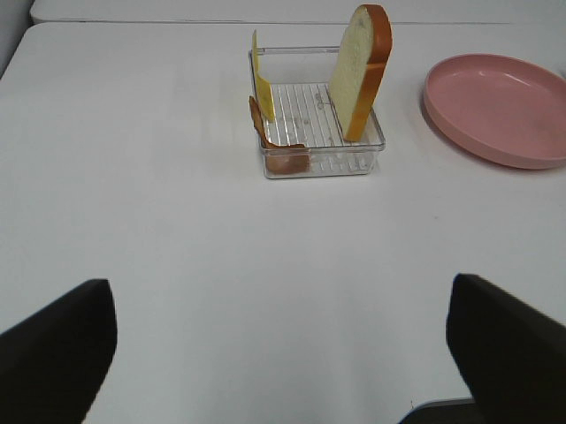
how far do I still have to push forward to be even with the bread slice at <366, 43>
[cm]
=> 38.0
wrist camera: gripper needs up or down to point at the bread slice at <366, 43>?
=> up
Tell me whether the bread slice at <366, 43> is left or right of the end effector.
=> right
